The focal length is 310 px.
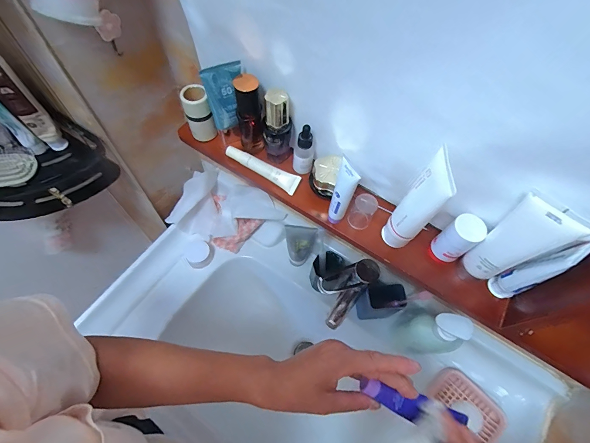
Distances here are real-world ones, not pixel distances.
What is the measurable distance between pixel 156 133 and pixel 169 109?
0.169ft

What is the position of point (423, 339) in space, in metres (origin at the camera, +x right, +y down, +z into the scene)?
(0.216, 0.198, 0.526)

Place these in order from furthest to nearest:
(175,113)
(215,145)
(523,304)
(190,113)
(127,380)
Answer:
(175,113), (215,145), (190,113), (523,304), (127,380)

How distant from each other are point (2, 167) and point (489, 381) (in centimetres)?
95.6

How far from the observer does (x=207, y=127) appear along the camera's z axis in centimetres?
46.4

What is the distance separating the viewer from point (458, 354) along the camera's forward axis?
635 millimetres

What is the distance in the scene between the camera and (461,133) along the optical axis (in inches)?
11.73

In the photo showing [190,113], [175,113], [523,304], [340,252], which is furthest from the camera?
[340,252]

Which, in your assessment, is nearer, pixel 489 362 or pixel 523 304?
pixel 523 304

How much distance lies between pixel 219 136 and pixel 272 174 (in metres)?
0.11

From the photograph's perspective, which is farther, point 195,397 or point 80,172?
point 80,172

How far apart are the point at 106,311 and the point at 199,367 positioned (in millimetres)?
375

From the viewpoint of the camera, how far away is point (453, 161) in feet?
1.07

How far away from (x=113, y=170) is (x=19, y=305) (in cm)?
30.2

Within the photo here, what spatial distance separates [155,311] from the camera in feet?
2.12

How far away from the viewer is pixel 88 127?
1.623 ft

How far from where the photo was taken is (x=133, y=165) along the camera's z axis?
1.880ft

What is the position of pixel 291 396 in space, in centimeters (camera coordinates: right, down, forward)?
(-0.3, 16.9, 30.3)

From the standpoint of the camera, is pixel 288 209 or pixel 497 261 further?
pixel 288 209

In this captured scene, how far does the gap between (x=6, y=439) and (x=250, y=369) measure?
0.19 m

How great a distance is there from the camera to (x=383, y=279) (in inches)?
24.39

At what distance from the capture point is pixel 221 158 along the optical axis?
48.9 cm

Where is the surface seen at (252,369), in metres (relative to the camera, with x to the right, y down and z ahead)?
(-0.045, 0.156, 0.332)
